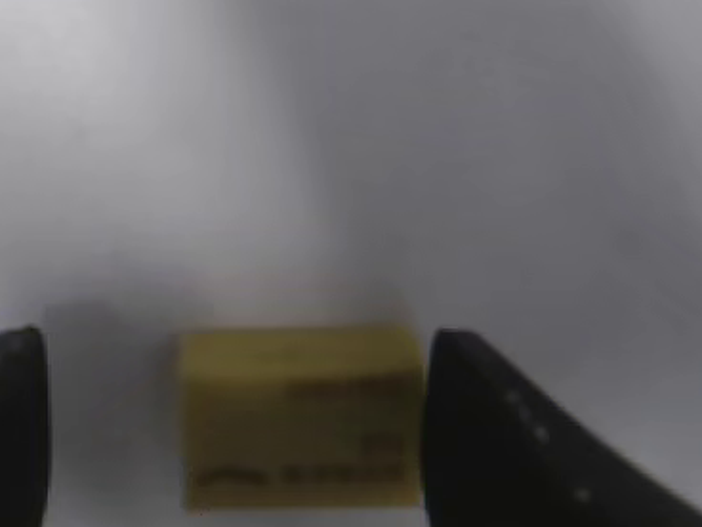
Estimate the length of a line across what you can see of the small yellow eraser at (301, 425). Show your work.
True size ~ 2.4 cm
Opposite edges: (300, 326), (303, 506)
Size in the image = sqrt((303 - 300)**2 + (506 - 326)**2) = 180 px
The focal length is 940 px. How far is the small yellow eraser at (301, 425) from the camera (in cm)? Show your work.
Depth = focal length * true size / size in the image = 940 * 2.4 / 180 = 12.5 cm
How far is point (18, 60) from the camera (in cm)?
12.1
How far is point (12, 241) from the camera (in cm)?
12.8
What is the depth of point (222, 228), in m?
0.128
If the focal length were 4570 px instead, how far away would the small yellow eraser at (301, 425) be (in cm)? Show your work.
Depth = focal length * true size / size in the image = 4570 * 2.4 / 180 = 60.9 cm
